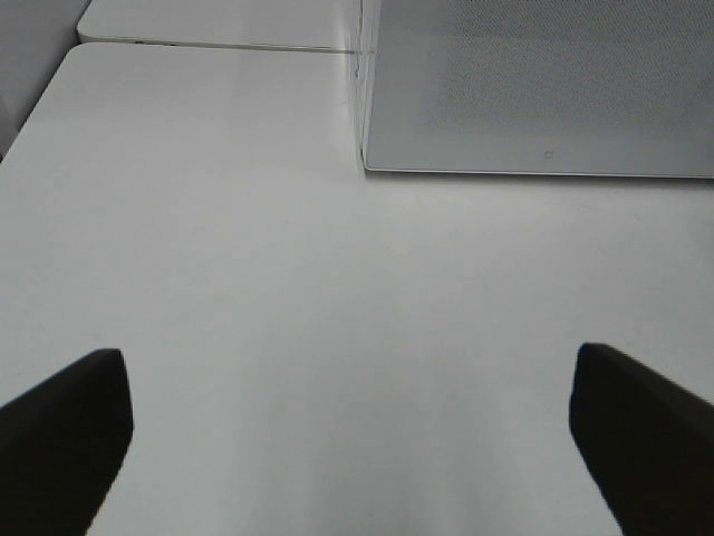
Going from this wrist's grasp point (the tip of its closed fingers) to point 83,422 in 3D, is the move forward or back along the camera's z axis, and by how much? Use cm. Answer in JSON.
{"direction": "back", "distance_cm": 2.0}

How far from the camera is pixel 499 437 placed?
0.365 meters

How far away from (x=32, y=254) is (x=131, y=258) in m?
0.080

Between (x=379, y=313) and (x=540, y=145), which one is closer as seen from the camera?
(x=379, y=313)

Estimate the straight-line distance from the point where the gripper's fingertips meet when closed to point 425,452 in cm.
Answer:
26.0

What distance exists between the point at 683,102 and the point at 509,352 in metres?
0.266

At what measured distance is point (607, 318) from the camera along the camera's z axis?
1.417 ft

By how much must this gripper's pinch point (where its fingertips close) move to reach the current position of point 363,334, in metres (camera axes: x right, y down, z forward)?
(0.006, 0.037, 0.294)

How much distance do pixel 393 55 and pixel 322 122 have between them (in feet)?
0.575

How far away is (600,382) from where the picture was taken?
0.110 meters

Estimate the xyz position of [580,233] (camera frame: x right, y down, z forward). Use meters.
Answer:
(0.201, -0.009, 0.493)

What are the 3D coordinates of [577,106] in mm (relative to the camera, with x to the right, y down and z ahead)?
(190, -117, 474)

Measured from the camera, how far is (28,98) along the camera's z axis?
602mm

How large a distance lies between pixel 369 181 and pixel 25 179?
322 mm

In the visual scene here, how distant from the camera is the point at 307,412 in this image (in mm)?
371

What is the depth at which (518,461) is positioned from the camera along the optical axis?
0.354m

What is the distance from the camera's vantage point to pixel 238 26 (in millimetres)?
731

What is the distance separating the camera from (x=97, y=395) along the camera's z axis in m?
0.105

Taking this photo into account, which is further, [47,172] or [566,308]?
[47,172]

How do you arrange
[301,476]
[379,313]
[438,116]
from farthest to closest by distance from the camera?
[438,116] > [379,313] > [301,476]

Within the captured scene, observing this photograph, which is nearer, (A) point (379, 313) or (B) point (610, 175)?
(A) point (379, 313)

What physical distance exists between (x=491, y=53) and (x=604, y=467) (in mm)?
384

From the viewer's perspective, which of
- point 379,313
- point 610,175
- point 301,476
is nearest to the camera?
point 301,476

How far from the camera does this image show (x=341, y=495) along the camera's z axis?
13.22 inches

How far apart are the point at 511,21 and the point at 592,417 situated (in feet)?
1.224

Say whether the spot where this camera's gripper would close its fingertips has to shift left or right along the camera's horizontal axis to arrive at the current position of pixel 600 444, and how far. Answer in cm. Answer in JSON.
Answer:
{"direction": "right", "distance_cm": 4.9}

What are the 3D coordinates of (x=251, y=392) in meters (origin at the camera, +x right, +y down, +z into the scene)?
(-0.071, 0.102, 0.379)
